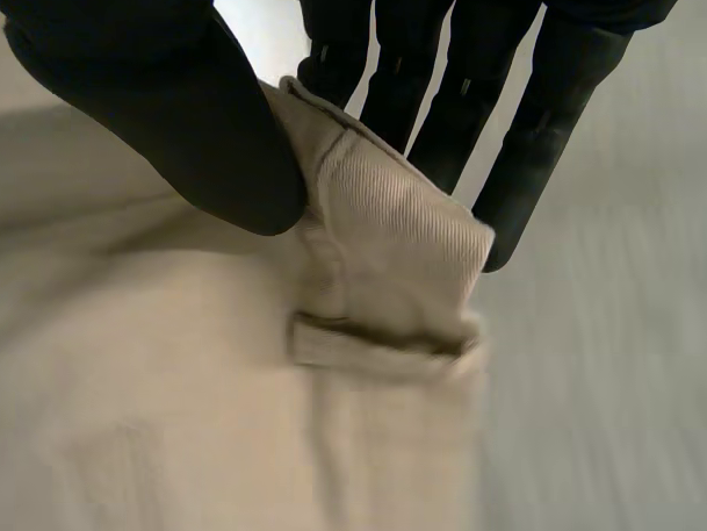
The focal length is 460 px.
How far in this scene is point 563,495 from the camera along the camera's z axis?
21.36 inches

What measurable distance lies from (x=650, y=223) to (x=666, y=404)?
0.703 ft

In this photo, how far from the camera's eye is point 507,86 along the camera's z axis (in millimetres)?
644

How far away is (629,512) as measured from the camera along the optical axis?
0.521 m

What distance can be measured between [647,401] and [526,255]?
21.6cm

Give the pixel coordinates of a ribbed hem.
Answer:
(383, 227)

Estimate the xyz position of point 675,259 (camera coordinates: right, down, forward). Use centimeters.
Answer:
(38.5, -0.7, 54.9)

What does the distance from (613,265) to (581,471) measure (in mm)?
249

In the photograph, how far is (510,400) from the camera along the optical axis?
577mm

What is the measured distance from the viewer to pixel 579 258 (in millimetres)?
581

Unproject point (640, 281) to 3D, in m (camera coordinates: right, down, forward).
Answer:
(0.348, 0.020, 0.557)

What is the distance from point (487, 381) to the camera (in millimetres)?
589

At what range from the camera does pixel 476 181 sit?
640 mm

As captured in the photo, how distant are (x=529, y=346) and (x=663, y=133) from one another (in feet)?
1.046

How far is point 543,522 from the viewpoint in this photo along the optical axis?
21.40 inches
